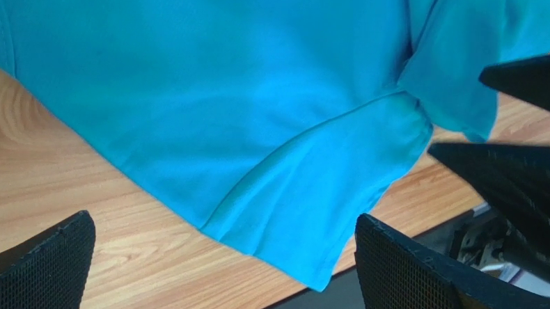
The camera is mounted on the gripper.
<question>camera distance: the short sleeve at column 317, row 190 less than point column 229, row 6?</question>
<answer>No</answer>
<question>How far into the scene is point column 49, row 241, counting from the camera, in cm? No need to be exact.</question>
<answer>Point column 49, row 241 sits about 11cm away.</answer>
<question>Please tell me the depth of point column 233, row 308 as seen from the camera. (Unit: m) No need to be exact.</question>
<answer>That's 0.29m.</answer>
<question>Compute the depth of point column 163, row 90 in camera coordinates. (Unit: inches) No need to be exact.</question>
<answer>The depth is 8in.</answer>
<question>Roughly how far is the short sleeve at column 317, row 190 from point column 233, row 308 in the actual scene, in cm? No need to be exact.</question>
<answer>Looks like 9cm.</answer>
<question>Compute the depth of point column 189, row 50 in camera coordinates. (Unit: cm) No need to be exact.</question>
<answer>Its depth is about 20cm.</answer>
